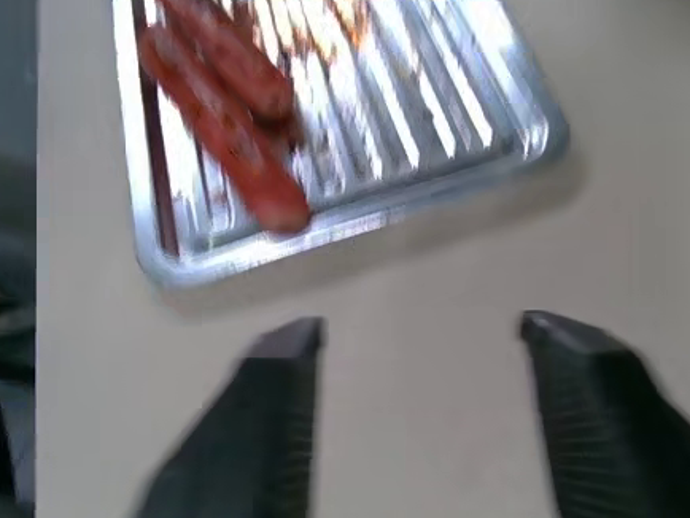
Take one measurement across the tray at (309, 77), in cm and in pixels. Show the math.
True span ≈ 15.7 cm
Edges: (121, 95), (531, 57)
Span in pixels = √((531 - 121)² + (95 - 57)²) = 412 px
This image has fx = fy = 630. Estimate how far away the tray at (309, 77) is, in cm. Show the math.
Distance from the camera = focal length · true span / span in pixels = 630 · 15.7 / 412 = 24.0 cm
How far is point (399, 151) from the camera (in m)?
0.223
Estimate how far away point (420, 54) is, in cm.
24.2
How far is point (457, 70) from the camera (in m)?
0.235
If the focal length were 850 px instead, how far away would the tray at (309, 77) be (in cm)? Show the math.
Distance from the camera = focal length · true span / span in pixels = 850 · 15.7 / 412 = 32.4 cm
